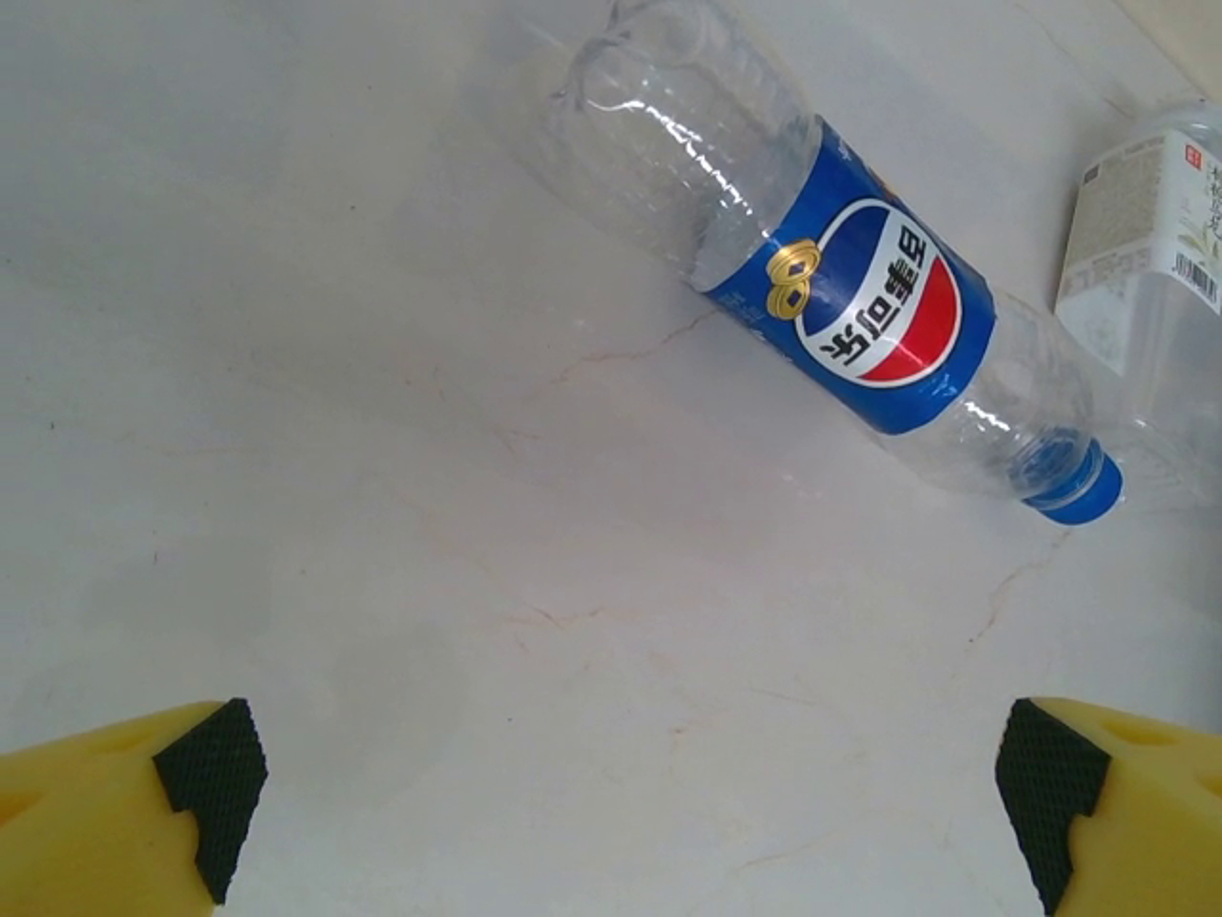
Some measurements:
Is the printed label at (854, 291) narrower than 10cm or not?
[1] No
[2] Yes
=> [2] Yes
The cap at (1079, 501) stays where it is. Does the blue-labelled bottle need to be moved left or right to reach it?
[1] right
[2] left
=> [1] right
In camera terms, the target is the printed label at (854, 291): what left/right, up/down and forward/back move should the cap at (1079, 501) make to get there?
[1] left: 9.7cm, up: 5.9cm, back: 5.8cm
[2] right: 9.7cm, down: 5.9cm, back: 5.8cm
[3] right: 9.7cm, up: 5.9cm, back: 5.8cm
[4] left: 9.7cm, down: 5.9cm, back: 5.8cm
=> [1] left: 9.7cm, up: 5.9cm, back: 5.8cm
In the image, to move the blue-labelled bottle to the cap at (1079, 501), is the direction down or up?
[1] up
[2] down
=> [2] down
